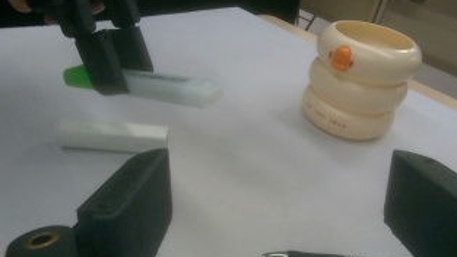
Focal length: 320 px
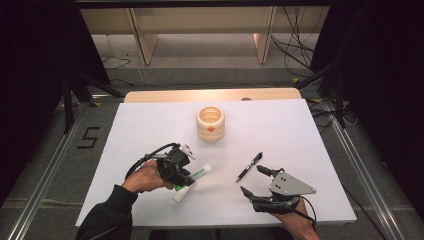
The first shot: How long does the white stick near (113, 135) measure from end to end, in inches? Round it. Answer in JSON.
{"answer_in": 3}
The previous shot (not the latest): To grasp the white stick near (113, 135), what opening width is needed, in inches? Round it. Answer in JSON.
{"answer_in": 1}
